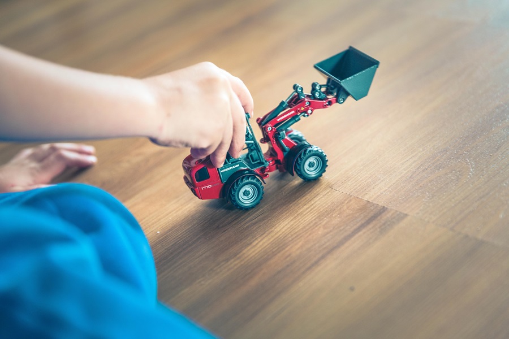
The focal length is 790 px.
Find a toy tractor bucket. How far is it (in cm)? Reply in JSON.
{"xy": [348, 74], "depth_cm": 58.0}
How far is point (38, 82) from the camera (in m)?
0.421
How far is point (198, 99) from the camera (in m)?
0.477
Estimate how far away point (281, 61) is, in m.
0.761
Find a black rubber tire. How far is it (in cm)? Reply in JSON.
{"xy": [246, 192], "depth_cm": 56.0}
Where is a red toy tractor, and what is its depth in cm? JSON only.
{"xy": [282, 136], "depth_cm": 56.5}
